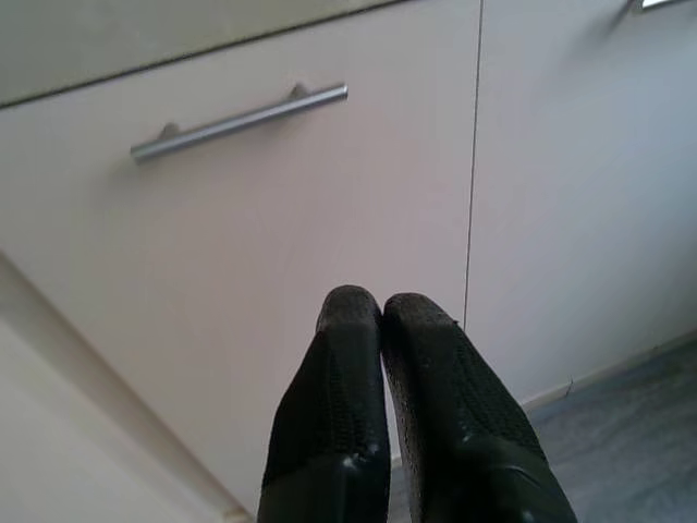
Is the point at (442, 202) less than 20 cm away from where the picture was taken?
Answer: No.
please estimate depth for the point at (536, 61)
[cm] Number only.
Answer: 37.0
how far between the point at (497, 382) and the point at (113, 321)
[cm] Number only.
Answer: 39.6
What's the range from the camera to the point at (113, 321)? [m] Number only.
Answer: 0.387
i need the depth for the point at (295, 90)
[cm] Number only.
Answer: 30.6
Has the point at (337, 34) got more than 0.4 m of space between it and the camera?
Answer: No.
